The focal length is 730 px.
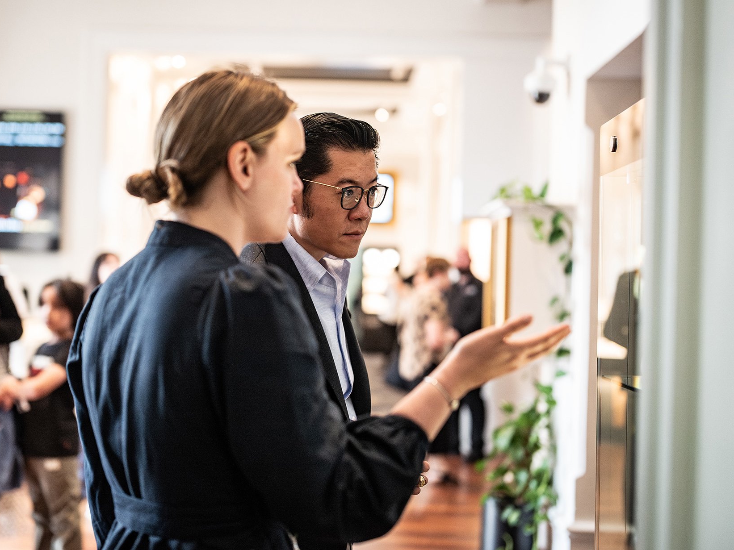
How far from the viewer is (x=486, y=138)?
19.2 ft

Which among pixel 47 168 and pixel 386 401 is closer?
pixel 47 168

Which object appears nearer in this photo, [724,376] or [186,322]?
[186,322]

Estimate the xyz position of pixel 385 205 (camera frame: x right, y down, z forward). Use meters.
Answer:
(0.43, -1.61, 16.70)

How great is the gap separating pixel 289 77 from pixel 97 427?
361 inches

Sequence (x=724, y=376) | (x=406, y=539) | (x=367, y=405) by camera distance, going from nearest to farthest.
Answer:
(x=724, y=376) → (x=367, y=405) → (x=406, y=539)

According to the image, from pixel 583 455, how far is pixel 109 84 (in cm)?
510

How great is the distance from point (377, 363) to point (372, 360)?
54 centimetres

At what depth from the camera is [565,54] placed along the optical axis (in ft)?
11.8

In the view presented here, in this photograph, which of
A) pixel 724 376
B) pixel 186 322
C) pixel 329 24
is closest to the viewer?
pixel 186 322

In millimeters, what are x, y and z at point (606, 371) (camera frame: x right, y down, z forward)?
(410, 165, 1246)

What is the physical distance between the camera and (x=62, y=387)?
3.20m

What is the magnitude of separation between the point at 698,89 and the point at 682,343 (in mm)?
425

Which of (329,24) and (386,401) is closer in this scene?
(329,24)

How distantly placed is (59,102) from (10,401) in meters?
3.38

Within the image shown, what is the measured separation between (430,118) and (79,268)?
7325 millimetres

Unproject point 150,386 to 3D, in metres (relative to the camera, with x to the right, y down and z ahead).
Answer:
(-0.26, 0.13, 0.87)

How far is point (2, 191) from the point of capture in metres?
5.82

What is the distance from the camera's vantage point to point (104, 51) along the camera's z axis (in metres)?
5.75

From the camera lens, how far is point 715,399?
1201mm

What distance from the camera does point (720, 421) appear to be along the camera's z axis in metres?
1.19

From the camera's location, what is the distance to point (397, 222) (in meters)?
16.4

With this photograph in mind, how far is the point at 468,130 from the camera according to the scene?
5868 millimetres
